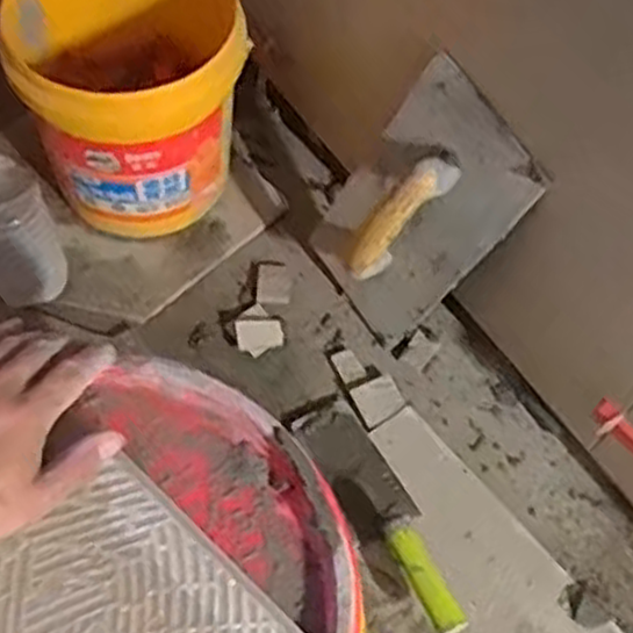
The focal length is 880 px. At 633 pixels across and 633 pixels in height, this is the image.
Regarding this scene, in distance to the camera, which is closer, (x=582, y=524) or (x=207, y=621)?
(x=207, y=621)

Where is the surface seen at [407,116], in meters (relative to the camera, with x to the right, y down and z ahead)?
(0.089, -0.198, 0.889)

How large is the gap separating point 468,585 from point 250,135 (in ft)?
2.119

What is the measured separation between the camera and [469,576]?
88.0cm

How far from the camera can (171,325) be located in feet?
3.489

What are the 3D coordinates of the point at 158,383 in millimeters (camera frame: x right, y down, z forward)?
(-106, 45, 584)

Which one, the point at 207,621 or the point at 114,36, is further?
the point at 114,36

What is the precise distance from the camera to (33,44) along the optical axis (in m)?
0.961

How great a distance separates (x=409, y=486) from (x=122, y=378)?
438mm

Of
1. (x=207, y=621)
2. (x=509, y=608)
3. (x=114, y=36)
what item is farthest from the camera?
(x=114, y=36)

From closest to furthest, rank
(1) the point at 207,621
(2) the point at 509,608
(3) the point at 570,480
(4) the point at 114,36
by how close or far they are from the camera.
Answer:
(1) the point at 207,621 < (2) the point at 509,608 < (3) the point at 570,480 < (4) the point at 114,36

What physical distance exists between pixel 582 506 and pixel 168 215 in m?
0.579

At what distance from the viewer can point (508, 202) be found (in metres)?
0.830

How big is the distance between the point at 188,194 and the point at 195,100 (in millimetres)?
168

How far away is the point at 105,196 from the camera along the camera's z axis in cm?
101.1

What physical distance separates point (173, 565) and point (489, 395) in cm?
58.2

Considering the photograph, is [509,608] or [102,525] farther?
[509,608]

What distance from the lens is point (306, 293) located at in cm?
105.0

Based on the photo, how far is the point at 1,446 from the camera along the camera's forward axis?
1.594 ft

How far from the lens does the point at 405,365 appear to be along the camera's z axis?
3.318 ft

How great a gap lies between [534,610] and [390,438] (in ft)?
0.742

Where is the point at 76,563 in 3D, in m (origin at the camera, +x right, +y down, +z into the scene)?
(-0.140, 0.144, 0.503)

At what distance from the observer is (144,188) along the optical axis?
98.9cm
